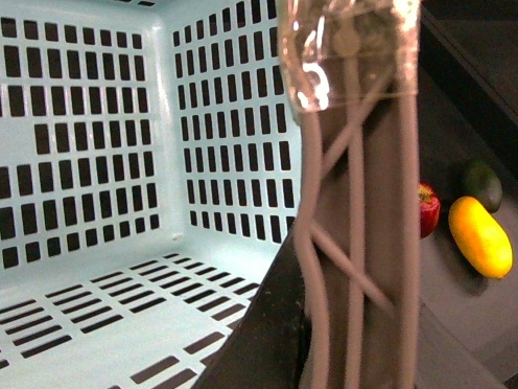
### How wide is the yellow mango near <481, 239> where the fingers would close on it? (Unit: m)
0.068

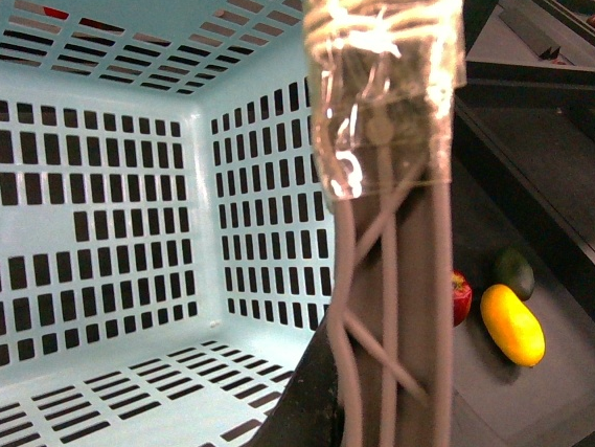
### How wide is the dark green fruit near <511, 270> where the fingers would close on it? (Unit: m)
0.070

